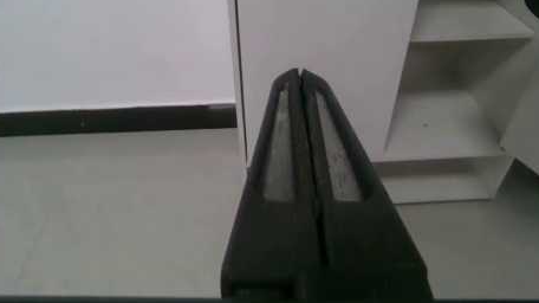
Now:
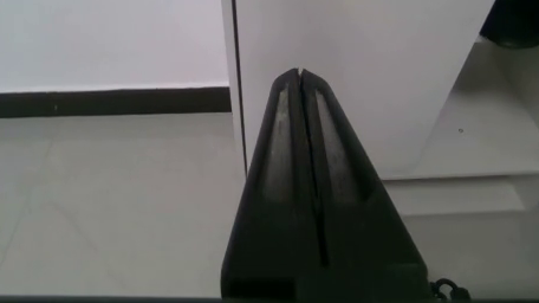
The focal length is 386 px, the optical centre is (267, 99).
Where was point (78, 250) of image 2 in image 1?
[101, 237]
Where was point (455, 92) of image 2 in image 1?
[417, 100]
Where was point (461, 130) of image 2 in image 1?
[422, 127]
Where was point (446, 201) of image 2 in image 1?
[417, 192]
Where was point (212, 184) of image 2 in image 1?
[217, 183]
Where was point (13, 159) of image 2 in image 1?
[45, 167]
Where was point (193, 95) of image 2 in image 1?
[200, 111]
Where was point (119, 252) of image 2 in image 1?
[137, 238]
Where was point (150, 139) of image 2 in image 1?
[163, 149]
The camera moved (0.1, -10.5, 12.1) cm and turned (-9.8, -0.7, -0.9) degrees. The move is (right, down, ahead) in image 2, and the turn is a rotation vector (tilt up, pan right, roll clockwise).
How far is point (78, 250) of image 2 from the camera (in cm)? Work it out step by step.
Match in image 1: (101, 237)
Lens distortion: small
With the camera's turn undone = (101, 237) rotated by (9.8, 0.7, 0.9) degrees = (112, 163)
Shift in y = 163 - 250 = -87 px
Pixels from centre = 163 - 99 = 64 px
Depth = (focal length · move down - pixels from centre · move ahead) / shift = (386 · (-10.5) - 64 · 12.1) / (-87) = (-4053 - 774.4) / (-87) = -4827.4 / (-87) = 55.5 cm
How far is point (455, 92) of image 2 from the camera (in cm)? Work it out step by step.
Match in image 1: (417, 100)
Lens distortion: small
With the camera's turn undone = (417, 100) rotated by (9.8, 0.7, 0.9) degrees = (425, 36)
Shift in y = 36 - 92 = -56 px
Pixels from centre = 36 - 99 = -63 px
Depth = (focal length · move down - pixels from centre · move ahead) / shift = (386 · (-10.5) - (-63) · 12.1) / (-56) = (-4053 - (-762.3)) / (-56) = -3290.7 / (-56) = 58.8 cm
